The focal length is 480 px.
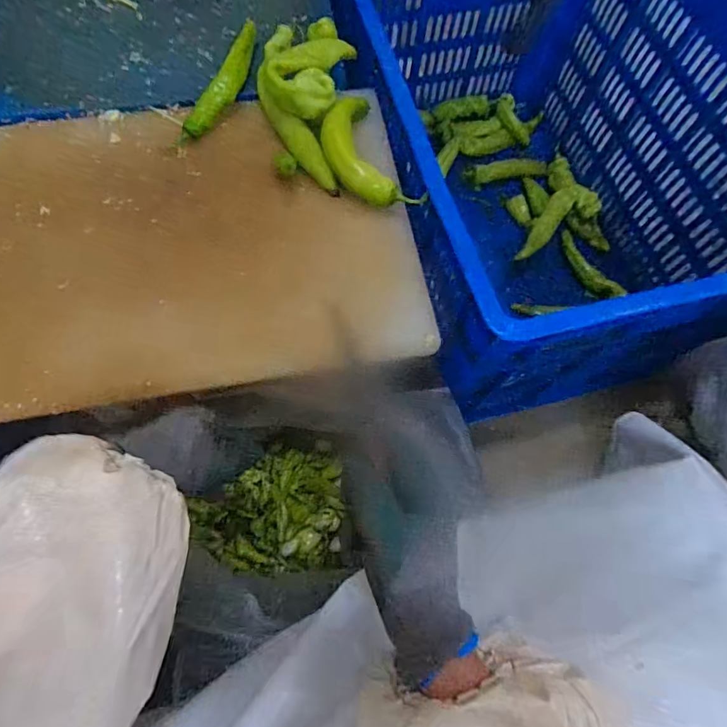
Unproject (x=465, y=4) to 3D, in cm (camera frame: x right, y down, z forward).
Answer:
(17.2, -60.7, 80.5)

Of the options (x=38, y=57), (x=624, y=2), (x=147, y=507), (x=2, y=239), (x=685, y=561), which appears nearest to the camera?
(x=147, y=507)

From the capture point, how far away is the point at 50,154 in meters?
0.53

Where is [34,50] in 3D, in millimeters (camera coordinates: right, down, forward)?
(-400, -381, 574)

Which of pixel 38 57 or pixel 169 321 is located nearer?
pixel 169 321

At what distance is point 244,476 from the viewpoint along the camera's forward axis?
0.68 meters

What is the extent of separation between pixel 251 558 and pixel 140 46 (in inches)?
26.54

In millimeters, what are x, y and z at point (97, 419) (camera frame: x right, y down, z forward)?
(-281, 59, 506)

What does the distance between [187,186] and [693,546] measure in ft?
1.84

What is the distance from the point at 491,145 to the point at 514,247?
245mm

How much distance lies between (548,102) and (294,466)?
856 mm

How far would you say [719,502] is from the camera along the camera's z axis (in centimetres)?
33.3

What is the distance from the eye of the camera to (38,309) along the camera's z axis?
47.6 centimetres

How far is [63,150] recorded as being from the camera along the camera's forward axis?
534 millimetres

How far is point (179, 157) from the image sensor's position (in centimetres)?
53.8

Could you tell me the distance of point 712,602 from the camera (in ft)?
1.01

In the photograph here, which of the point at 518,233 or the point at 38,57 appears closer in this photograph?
the point at 38,57

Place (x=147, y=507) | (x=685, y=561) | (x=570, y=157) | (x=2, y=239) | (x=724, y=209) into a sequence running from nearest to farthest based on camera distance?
1. (x=147, y=507)
2. (x=685, y=561)
3. (x=2, y=239)
4. (x=724, y=209)
5. (x=570, y=157)

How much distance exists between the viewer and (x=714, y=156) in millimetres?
672

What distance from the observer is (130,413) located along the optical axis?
1.696 feet

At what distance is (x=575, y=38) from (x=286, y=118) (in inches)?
25.46

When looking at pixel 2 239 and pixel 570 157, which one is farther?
pixel 570 157

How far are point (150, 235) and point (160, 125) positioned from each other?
14.7 cm
